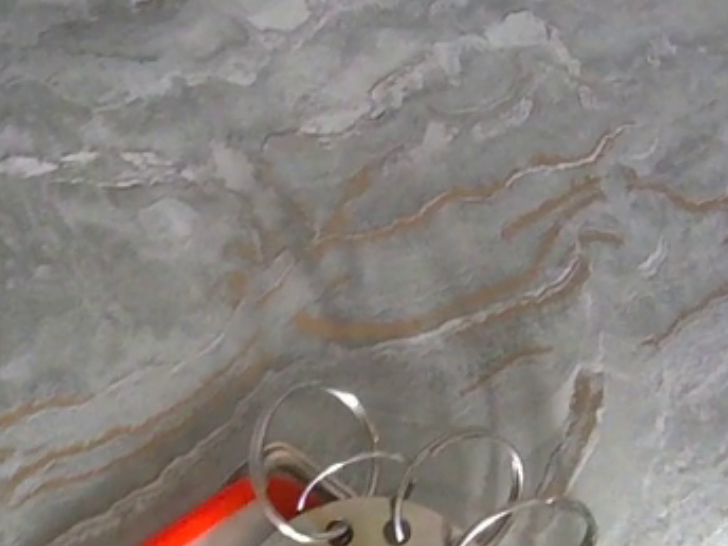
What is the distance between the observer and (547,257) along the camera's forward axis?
0.145 m

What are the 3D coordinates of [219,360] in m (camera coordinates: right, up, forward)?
(-0.022, -0.014, 0.127)

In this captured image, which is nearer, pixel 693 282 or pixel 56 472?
pixel 56 472

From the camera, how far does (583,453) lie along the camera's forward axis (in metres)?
0.137

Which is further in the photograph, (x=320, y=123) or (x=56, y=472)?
(x=320, y=123)

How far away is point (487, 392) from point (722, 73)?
0.082m

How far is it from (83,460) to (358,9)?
8.9cm

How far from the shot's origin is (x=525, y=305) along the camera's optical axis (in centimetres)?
14.1

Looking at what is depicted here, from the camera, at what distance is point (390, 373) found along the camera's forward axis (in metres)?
0.133

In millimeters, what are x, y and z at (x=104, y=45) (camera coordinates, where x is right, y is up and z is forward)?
(-42, 37, 135)

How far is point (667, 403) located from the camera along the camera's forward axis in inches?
5.63

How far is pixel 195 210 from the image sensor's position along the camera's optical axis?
132 mm

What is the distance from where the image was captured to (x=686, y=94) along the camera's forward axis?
6.33 inches

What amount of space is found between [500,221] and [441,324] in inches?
0.86

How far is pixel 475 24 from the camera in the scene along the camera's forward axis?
15.3 cm

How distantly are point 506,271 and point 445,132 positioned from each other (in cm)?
2.7

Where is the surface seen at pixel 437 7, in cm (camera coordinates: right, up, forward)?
(1.3, 4.8, 15.2)

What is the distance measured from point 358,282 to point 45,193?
0.166ft

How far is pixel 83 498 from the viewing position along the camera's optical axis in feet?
0.385
